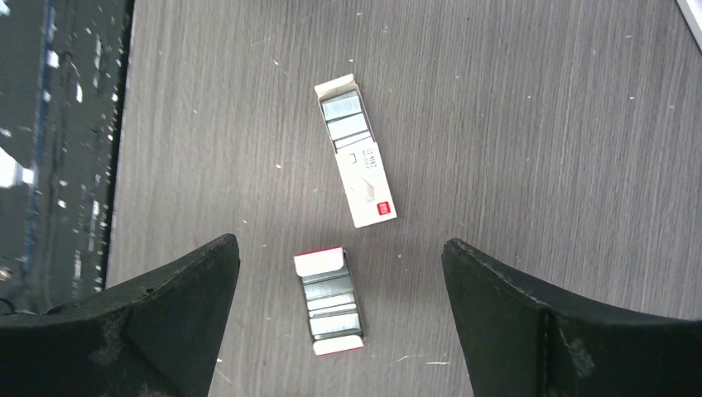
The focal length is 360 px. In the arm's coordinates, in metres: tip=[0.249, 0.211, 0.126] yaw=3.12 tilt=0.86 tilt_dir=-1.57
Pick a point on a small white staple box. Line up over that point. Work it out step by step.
Small white staple box: pixel (359, 161)
Spot straight below the gripper: (346, 225)
Offset right in the image ≈ 0.010 m
Offset up in the image ≈ 0.045 m
Image right, in the arm's axes = (cos(yaw), sin(yaw)) = (cos(3.12), sin(3.12)) = (-1.000, 0.022)
Image up, in the arm's axes = (-sin(yaw), cos(yaw)) = (-0.022, -1.000)
Move = offset right × image right + offset up × image up = 0.010 × (-1.000, 0.022) + 0.045 × (-0.022, -1.000) = (-0.011, -0.045) m
New position = tip + move = (0.249, 0.211) + (-0.011, -0.045) = (0.238, 0.166) m
Length of the move = √((-0.011)² + (-0.045)²) = 0.046 m
Already lined up (within 0.02 m)? 0.046 ≥ 0.02, so no
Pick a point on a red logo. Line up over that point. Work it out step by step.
Red logo: pixel (383, 207)
Spot straight below the gripper: (346, 225)
Offset right in the image ≈ 0.026 m
Offset up in the image ≈ 0.014 m
Image right, in the arm's axes = (cos(yaw), sin(yaw)) = (cos(3.12), sin(3.12)) = (-1.000, 0.022)
Image up, in the arm's axes = (-sin(yaw), cos(yaw)) = (-0.022, -1.000)
Move = offset right × image right + offset up × image up = 0.026 × (-1.000, 0.022) + 0.014 × (-0.022, -1.000) = (-0.026, -0.013) m
New position = tip + move = (0.249, 0.211) + (-0.026, -0.013) = (0.223, 0.198) m
Length of the move = √((-0.026)² + (-0.013)²) = 0.029 m
Already lined up (within 0.02 m)? 0.029 ≥ 0.02, so no
